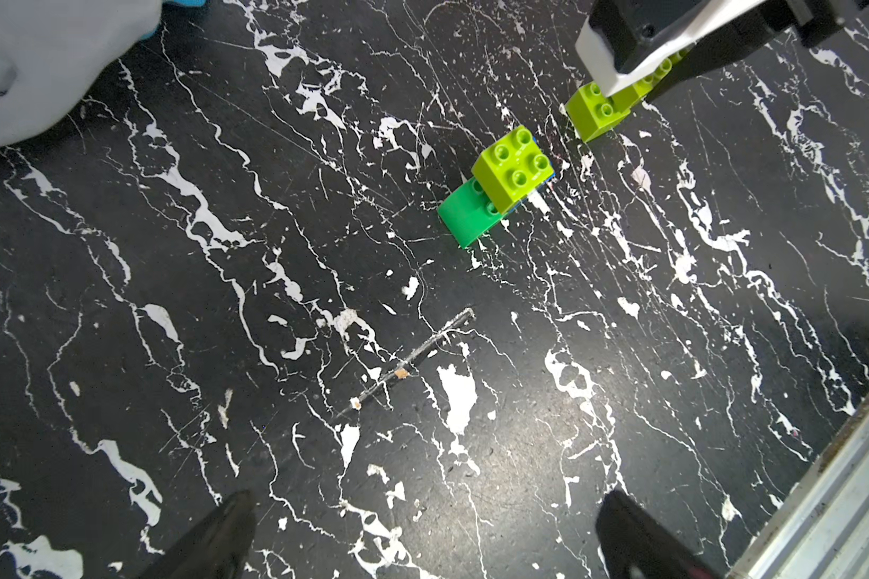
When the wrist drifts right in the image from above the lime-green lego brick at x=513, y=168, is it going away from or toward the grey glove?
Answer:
away from
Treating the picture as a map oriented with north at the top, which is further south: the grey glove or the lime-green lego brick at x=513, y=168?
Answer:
the lime-green lego brick
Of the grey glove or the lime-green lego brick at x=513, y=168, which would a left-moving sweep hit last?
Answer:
the grey glove
